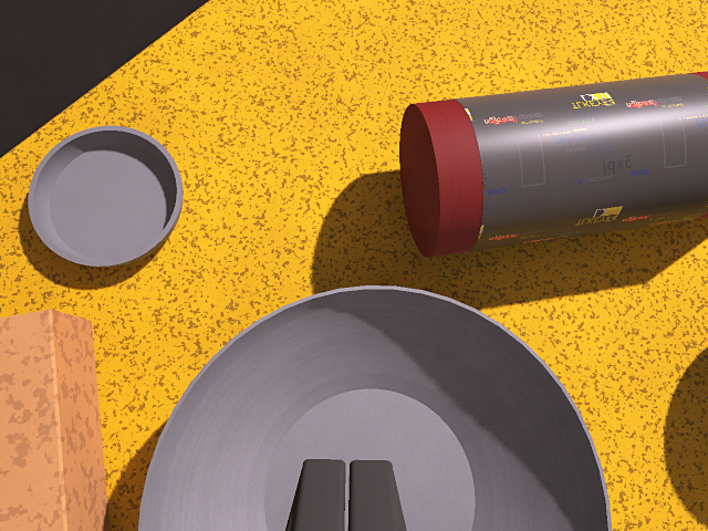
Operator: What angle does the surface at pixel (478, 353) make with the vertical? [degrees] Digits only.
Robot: 44
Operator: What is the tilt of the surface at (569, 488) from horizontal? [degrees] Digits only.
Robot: 48
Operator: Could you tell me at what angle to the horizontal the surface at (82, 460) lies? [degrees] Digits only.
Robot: 90
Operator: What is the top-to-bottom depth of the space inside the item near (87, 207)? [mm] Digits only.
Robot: 8
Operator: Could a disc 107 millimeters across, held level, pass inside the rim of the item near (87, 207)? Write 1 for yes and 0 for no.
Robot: 0
